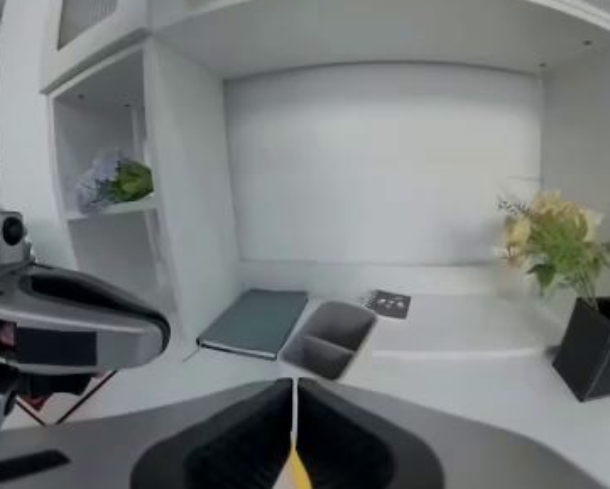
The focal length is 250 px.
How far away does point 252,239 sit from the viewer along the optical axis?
602mm

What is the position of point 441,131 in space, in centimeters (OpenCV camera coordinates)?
(27.8, -23.2, 46.5)

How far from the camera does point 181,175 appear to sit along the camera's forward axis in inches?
15.01

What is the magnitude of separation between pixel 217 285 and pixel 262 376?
0.220m

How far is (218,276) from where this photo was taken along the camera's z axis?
0.497 m

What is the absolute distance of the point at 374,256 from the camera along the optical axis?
55.7 centimetres

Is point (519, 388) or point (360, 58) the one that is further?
point (360, 58)

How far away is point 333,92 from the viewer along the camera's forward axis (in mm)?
484

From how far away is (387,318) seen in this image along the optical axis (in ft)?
1.453

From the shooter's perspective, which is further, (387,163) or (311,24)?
(387,163)

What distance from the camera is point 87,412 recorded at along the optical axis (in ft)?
0.825

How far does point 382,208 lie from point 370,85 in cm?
25.6

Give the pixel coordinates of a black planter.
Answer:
(602, 347)

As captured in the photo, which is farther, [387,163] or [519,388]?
[387,163]

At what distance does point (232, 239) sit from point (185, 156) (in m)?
0.223

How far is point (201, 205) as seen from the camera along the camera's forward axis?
0.441 metres

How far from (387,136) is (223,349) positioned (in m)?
0.509

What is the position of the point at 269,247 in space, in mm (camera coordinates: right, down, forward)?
(-84, 8, 599)
